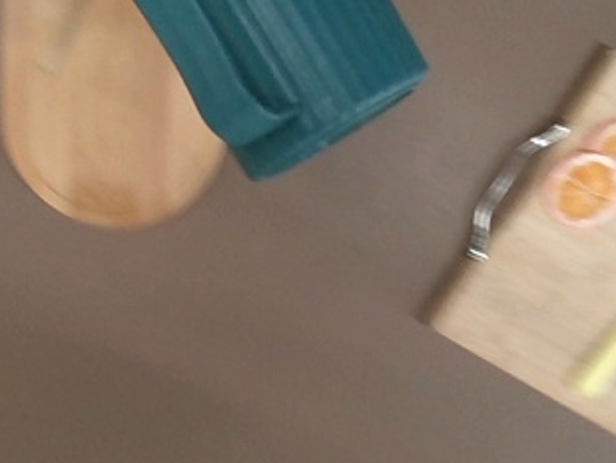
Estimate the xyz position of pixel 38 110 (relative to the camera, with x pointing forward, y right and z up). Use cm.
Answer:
(46.6, -16.6, 7.4)

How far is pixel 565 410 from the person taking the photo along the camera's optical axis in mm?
653

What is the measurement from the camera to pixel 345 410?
594mm

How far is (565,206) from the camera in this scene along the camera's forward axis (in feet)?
1.900

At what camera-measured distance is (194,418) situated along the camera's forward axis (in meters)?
0.560

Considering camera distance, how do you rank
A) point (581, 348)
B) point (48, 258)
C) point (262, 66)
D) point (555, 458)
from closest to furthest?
1. point (262, 66)
2. point (48, 258)
3. point (581, 348)
4. point (555, 458)

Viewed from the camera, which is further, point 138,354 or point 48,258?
point 138,354

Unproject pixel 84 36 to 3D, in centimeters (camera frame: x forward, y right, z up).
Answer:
(46.2, -13.6, 11.8)

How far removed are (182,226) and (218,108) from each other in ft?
0.929

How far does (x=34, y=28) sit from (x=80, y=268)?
156 millimetres

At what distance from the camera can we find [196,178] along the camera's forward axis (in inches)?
19.86

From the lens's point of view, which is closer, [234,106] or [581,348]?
[234,106]

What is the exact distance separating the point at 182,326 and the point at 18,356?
0.370ft

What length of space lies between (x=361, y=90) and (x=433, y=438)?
444 mm

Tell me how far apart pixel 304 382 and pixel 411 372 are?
0.283 feet

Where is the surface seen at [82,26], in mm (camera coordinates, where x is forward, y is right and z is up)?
(460, -137, 123)

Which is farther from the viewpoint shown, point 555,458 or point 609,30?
point 555,458

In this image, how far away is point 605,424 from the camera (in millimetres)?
657

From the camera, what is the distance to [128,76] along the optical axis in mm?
475

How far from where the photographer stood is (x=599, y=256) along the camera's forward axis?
1.977 ft

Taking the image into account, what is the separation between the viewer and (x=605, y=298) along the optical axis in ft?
2.019

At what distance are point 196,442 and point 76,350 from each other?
11.6 cm

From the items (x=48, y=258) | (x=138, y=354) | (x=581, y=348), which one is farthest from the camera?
(x=581, y=348)
